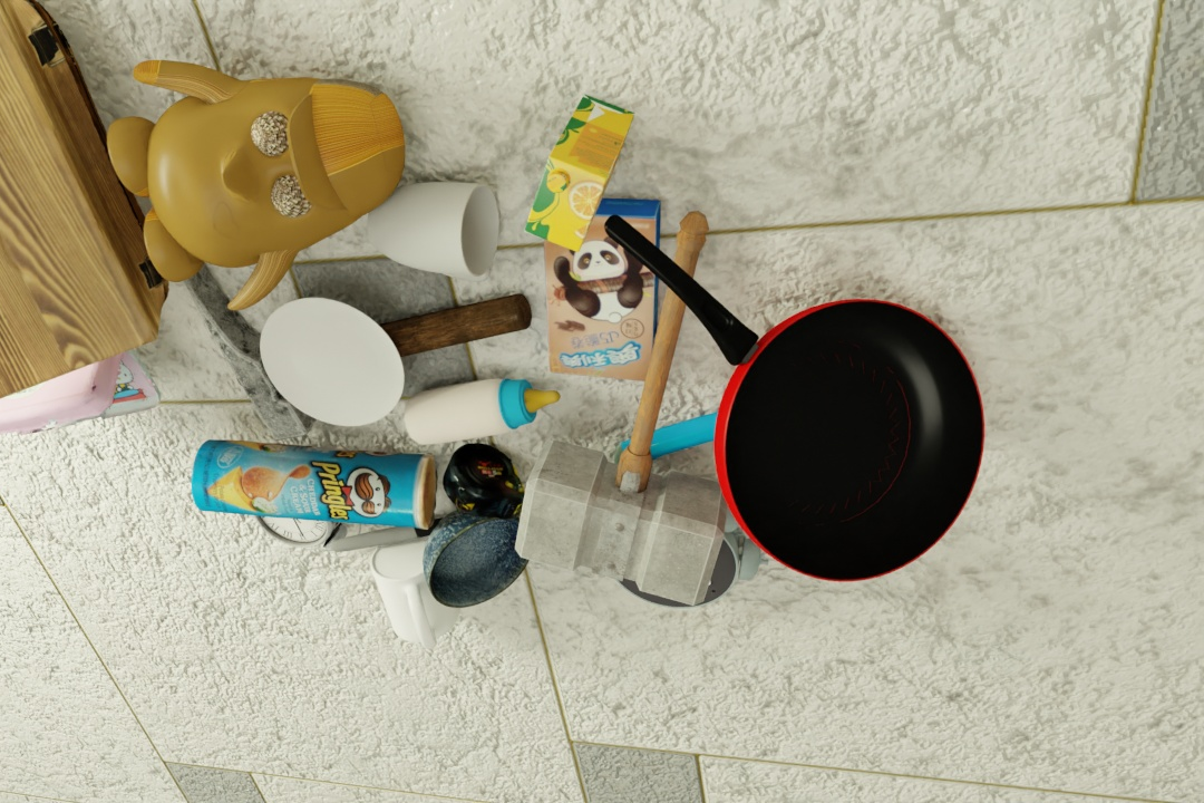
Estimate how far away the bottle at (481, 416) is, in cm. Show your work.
Opposite edges: (404, 422), (560, 395)
Actual size ≈ 14.1 cm
Size in pixels = √((560 - 404)² + (422 - 395)²) = 158 px
Focal length ≈ 1020 px
Distance = focal length × actual size / size in pixels = 1020 × 14.1 / 158 = 91.0 cm
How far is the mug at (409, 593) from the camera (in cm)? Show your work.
Opposite edges: (386, 546), (431, 648)
Actual size ≈ 11.5 cm
Size in pixels = √((431 - 386)² + (648 - 546)²) = 111 px
Distance = focal length × actual size / size in pixels = 1020 × 11.5 / 111 = 105.7 cm
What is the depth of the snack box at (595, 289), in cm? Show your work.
Opposite edges: (605, 198), (605, 377)
Actual size ≈ 14.4 cm
Size in pixels = 377 - 198 = 179 px
Distance = focal length × actual size / size in pixels = 1020 × 14.4 / 179 = 82.1 cm
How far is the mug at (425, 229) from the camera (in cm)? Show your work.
Opposite edges: (366, 229), (500, 229)
Actual size ≈ 10.7 cm
Size in pixels = 500 - 366 = 134 px
Distance = focal length × actual size / size in pixels = 1020 × 10.7 / 134 = 81.4 cm
